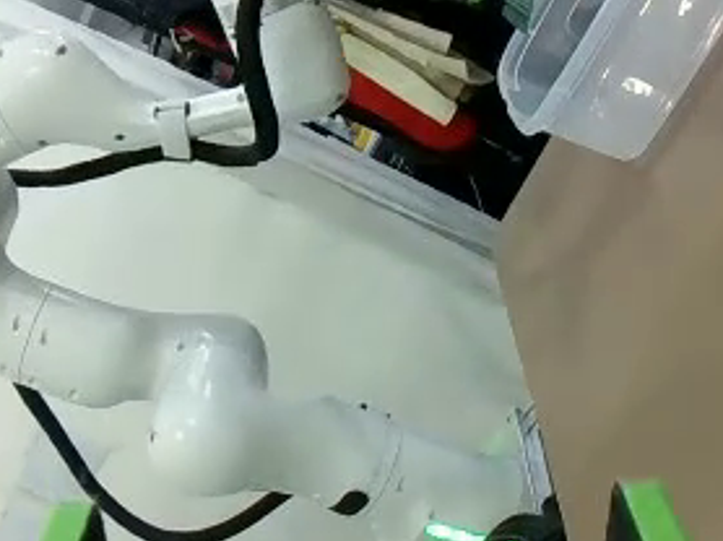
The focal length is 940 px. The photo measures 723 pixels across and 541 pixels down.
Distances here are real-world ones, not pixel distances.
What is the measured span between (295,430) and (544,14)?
1.539 feet

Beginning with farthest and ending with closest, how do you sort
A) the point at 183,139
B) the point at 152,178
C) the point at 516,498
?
the point at 152,178, the point at 516,498, the point at 183,139

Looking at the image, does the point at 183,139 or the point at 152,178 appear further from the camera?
the point at 152,178

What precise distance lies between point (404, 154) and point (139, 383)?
63.50 inches

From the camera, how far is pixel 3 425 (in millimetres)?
2184

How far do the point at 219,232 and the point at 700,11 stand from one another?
1423 mm

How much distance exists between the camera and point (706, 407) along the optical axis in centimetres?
51.4

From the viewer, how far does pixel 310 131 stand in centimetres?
239.4

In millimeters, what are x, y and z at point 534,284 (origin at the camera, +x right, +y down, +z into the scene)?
(159, 14, 853)

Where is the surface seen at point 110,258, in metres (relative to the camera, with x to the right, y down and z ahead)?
(-0.548, -0.024, 2.002)

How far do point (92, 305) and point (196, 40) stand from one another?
4.287 feet

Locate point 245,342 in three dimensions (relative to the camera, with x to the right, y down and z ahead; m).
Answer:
(-0.121, 0.075, 0.975)

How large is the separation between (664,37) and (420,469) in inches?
19.64

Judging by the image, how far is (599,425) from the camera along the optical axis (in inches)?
24.55

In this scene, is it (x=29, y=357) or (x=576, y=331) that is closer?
(x=576, y=331)

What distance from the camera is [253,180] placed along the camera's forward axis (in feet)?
6.409

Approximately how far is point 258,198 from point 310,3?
1215 millimetres

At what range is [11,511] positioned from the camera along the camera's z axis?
91.20 inches

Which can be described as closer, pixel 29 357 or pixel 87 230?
pixel 29 357

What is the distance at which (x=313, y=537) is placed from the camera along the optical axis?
2181 mm

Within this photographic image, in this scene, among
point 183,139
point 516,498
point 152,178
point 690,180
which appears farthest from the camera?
point 152,178

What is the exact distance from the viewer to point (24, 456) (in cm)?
221.9

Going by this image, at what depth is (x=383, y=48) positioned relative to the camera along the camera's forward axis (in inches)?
77.48
